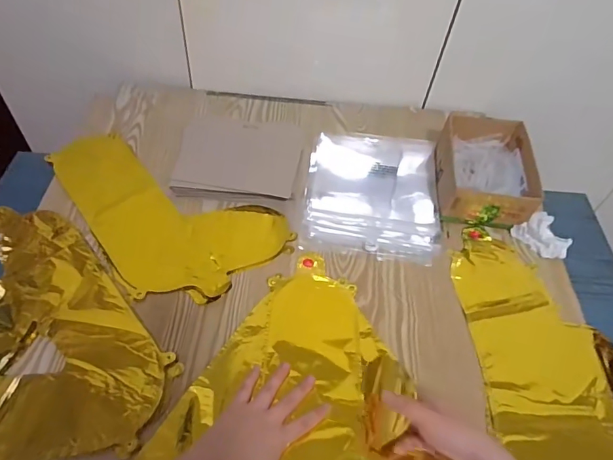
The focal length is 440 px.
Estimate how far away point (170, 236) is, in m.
0.665
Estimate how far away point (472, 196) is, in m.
0.648
